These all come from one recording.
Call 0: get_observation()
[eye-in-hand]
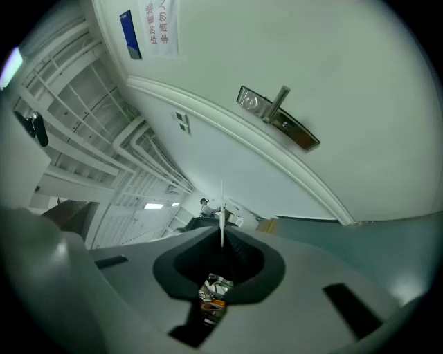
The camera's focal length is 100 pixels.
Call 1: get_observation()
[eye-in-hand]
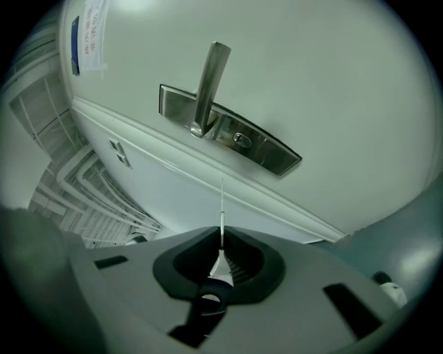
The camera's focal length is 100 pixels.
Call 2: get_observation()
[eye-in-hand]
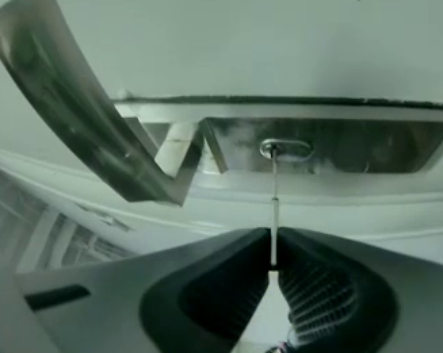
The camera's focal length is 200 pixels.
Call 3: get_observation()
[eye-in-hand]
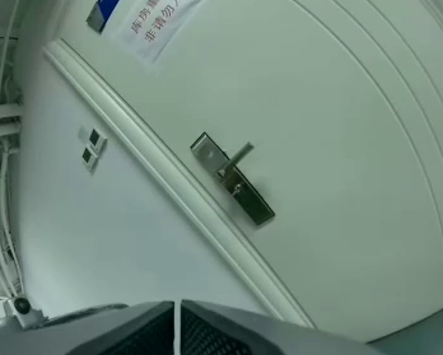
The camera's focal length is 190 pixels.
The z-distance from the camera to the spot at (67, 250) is 1071 millimetres.
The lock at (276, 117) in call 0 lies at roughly 301 millimetres from the camera.
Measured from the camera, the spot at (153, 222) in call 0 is 3103 millimetres away.
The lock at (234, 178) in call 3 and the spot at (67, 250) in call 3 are 1377 millimetres apart.
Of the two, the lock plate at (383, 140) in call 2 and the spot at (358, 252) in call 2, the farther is the lock plate at (383, 140) in call 2.
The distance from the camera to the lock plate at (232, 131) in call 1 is 185 millimetres.
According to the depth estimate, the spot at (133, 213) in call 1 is 1906 millimetres from the camera.
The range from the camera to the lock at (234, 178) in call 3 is 585 millimetres.
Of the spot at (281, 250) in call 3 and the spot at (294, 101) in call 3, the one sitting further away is the spot at (281, 250) in call 3.
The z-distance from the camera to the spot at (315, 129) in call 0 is 255 millimetres.
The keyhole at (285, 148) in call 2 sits 130 millimetres from the camera.
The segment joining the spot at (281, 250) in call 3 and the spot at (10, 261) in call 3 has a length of 3659 millimetres.
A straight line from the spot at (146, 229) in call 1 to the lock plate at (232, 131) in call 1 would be 4225 millimetres long.
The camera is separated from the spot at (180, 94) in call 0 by 428 millimetres.
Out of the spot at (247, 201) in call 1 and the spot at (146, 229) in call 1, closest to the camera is the spot at (247, 201) in call 1.
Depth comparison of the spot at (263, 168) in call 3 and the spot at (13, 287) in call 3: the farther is the spot at (13, 287) in call 3.
